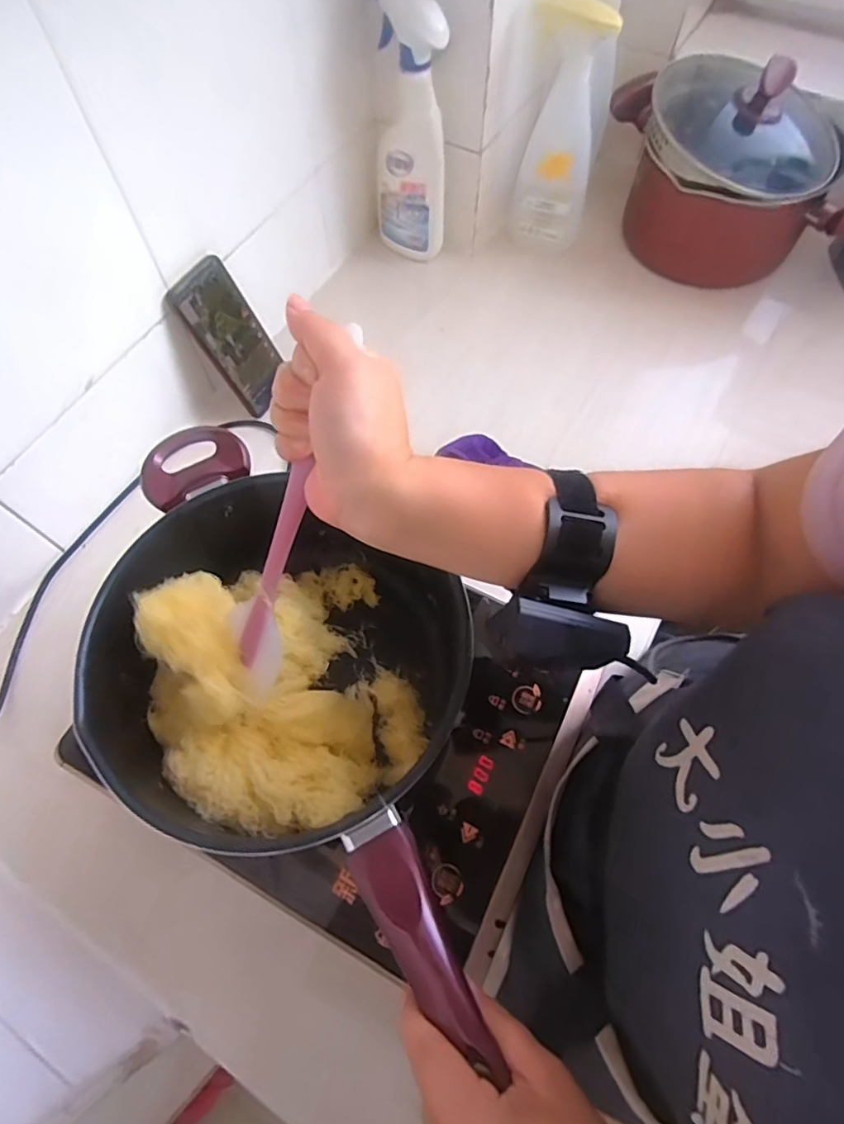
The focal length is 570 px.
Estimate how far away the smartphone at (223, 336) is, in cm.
62.8
